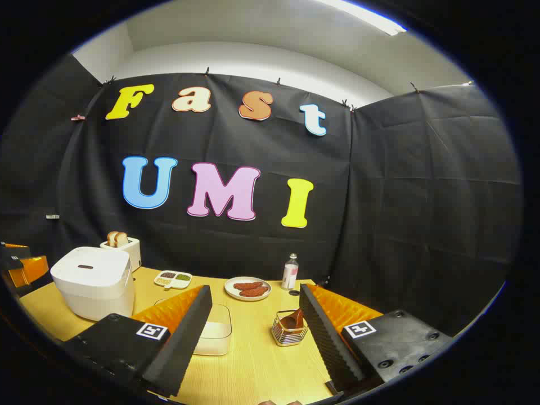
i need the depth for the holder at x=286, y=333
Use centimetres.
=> It's roughly 34.4 cm from the lens.
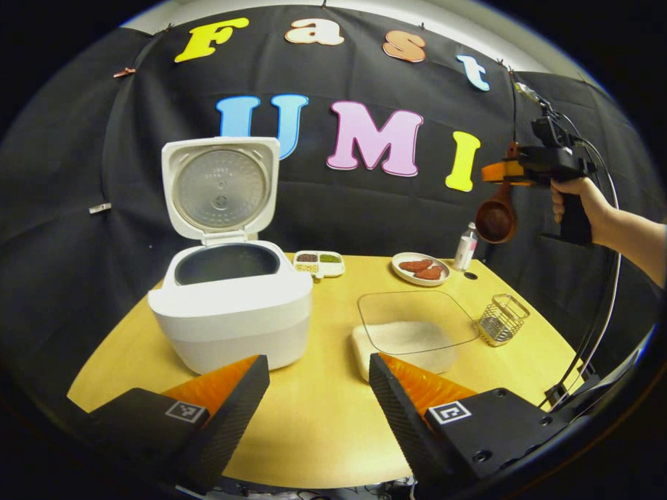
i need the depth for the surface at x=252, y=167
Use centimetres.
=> It's roughly 42.2 cm from the lens.
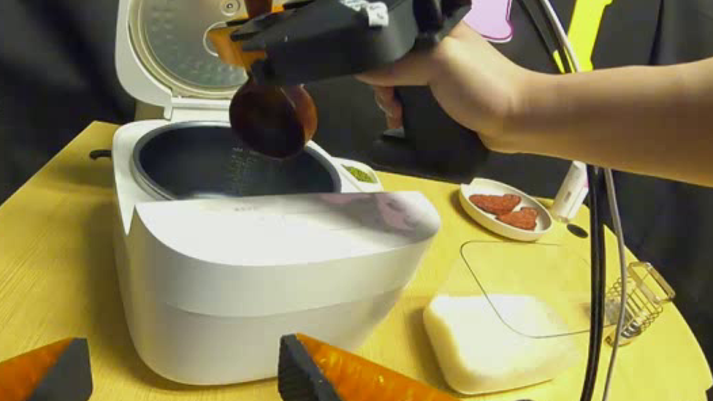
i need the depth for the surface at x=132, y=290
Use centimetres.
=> It's roughly 27.2 cm from the lens.
